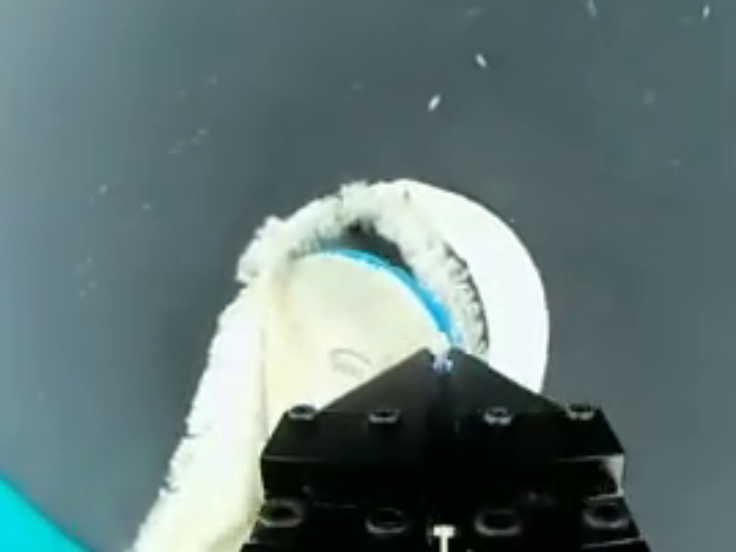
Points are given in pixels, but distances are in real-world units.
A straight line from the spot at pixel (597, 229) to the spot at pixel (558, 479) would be 8.4 cm long.
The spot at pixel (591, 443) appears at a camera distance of 8.7 cm.
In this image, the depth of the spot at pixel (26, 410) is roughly 28.5 cm.
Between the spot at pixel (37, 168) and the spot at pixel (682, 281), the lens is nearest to the spot at pixel (682, 281).
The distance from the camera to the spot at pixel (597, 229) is 14.7 cm.
